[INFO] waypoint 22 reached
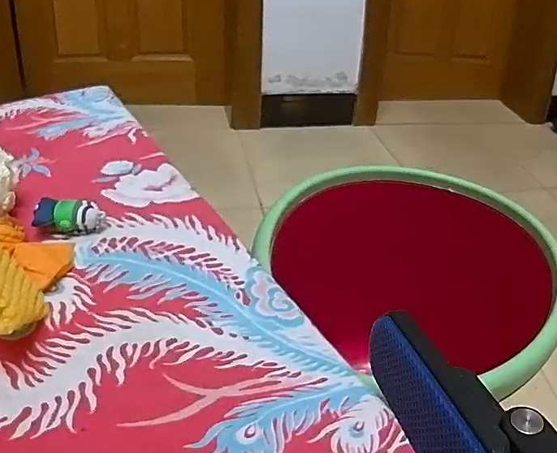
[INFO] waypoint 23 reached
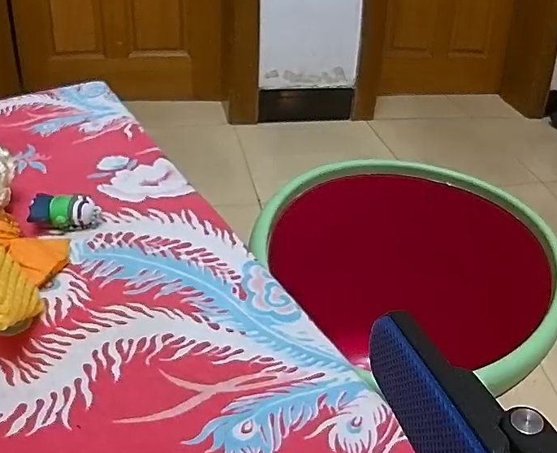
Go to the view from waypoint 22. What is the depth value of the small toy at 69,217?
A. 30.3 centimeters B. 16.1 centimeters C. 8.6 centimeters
A
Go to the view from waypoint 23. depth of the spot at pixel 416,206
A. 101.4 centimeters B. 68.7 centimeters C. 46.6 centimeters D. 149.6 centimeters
C
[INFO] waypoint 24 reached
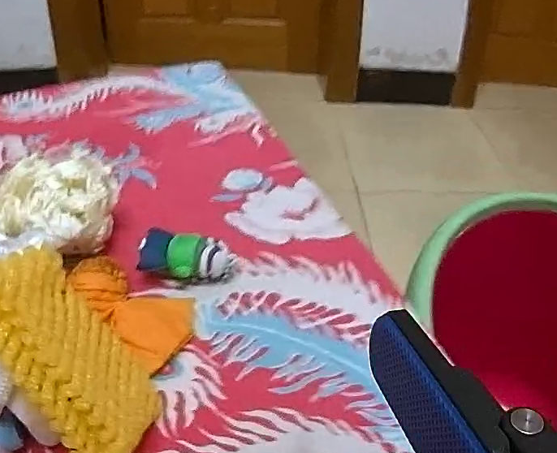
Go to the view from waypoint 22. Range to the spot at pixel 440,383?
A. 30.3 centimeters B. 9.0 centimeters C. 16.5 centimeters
B
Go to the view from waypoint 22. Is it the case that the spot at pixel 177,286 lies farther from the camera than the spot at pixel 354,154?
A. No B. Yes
A
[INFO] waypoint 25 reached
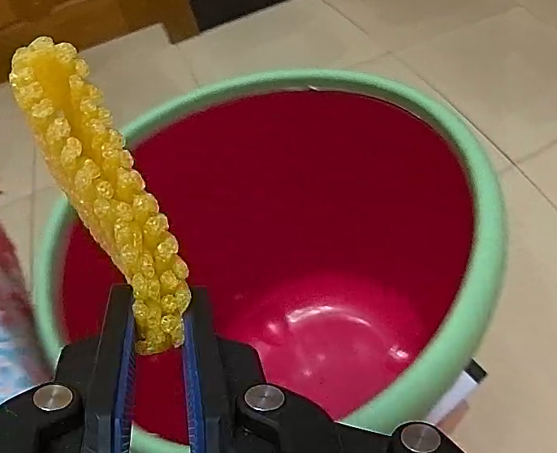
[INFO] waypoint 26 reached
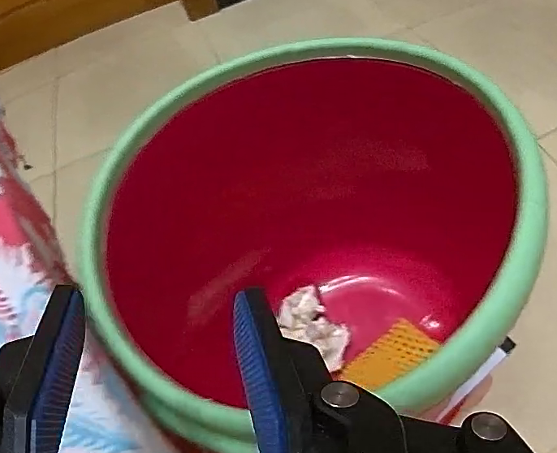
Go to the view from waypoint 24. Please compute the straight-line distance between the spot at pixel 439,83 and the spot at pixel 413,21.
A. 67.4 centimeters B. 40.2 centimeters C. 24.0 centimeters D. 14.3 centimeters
C
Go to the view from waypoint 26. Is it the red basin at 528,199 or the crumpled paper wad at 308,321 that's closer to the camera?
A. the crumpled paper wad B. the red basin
B
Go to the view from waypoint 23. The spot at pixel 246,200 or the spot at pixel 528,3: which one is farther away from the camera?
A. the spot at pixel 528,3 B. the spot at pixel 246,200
A
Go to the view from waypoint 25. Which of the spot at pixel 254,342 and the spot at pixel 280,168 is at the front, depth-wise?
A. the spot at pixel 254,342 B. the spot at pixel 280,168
B
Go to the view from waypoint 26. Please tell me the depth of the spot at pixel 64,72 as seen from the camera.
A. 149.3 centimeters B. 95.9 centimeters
A
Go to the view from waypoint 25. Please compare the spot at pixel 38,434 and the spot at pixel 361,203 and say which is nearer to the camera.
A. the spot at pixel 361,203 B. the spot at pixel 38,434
B
